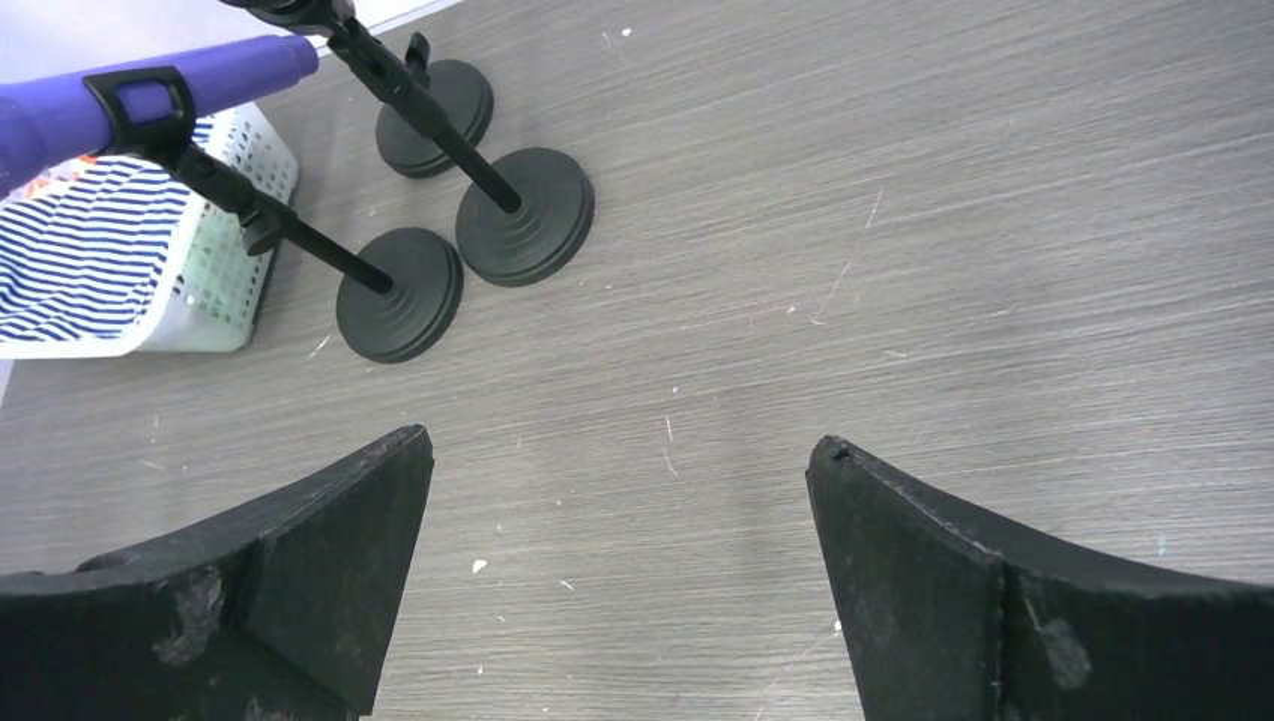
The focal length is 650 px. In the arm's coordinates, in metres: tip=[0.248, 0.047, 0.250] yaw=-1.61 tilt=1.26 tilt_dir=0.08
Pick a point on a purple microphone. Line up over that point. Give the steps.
Purple microphone: pixel (54, 123)
Spot straight below the gripper: (775, 543)
Error right in the image ≈ -0.260 m
Error up in the image ≈ 0.165 m
Image right, in the arm's axes = (cos(yaw), sin(yaw)) = (cos(-1.61), sin(-1.61)) = (-0.039, -0.999)
Image up, in the arm's axes = (-sin(yaw), cos(yaw)) = (0.999, -0.039)
Move = error right × image right + error up × image up = -0.260 × (-0.039, -0.999) + 0.165 × (0.999, -0.039) = (0.175, 0.253) m
Goal = tip + move = (0.248, 0.047) + (0.175, 0.253) = (0.423, 0.300) m
Length of the move = √(0.175² + 0.253²) = 0.308 m
Lined up already (within 0.02 m)? 0.308 ≥ 0.02, so no
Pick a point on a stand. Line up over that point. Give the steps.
Stand: pixel (395, 308)
Spot straight below the gripper: (775, 543)
Error right in the image ≈ -0.262 m
Error up in the image ≈ 0.178 m
Image right, in the arm's axes = (cos(yaw), sin(yaw)) = (cos(-1.61), sin(-1.61)) = (-0.039, -0.999)
Image up, in the arm's axes = (-sin(yaw), cos(yaw)) = (0.999, -0.039)
Move = error right × image right + error up × image up = -0.262 × (-0.039, -0.999) + 0.178 × (0.999, -0.039) = (0.188, 0.255) m
Goal = tip + move = (0.248, 0.047) + (0.188, 0.255) = (0.436, 0.302) m
Length of the move = √(0.188² + 0.255²) = 0.317 m
Lined up already (within 0.02 m)? 0.317 ≥ 0.02, so no
